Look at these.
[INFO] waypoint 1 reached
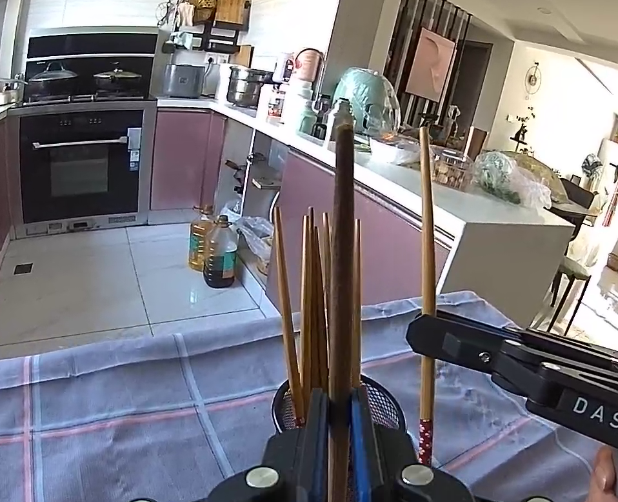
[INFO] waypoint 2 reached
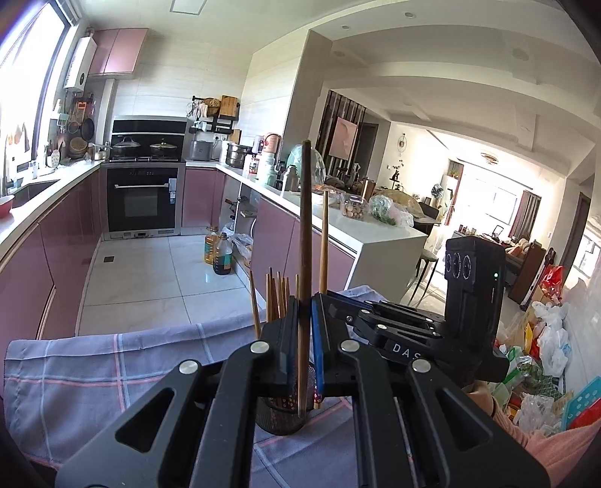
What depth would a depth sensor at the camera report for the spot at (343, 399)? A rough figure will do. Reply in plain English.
The spot at (343, 399) sits about 1 foot away.
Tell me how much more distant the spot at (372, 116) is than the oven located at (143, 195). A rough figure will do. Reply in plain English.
The spot at (372, 116) is 7 feet farther back.
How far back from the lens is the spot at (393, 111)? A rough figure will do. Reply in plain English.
Looks like 13 feet.
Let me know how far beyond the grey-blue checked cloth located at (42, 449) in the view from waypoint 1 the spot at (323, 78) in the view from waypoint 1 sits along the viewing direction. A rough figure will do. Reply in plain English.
It's 5 feet deeper.
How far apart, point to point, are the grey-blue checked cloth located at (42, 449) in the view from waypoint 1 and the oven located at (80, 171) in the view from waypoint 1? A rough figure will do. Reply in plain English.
approx 7 feet
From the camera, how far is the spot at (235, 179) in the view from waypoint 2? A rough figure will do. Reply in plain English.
It's roughly 6 feet from the lens.
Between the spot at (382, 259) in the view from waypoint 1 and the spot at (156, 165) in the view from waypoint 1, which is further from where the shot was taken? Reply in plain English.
The spot at (156, 165) in the view from waypoint 1 lies farther out.
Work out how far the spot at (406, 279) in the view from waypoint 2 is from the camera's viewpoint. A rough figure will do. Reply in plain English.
The spot at (406, 279) in the view from waypoint 2 sits about 4 feet away.
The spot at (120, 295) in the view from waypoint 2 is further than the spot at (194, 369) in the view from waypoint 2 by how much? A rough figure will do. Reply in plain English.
Roughly 4 feet.
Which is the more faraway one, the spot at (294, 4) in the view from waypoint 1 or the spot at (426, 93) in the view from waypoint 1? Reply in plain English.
The more distant is the spot at (426, 93) in the view from waypoint 1.
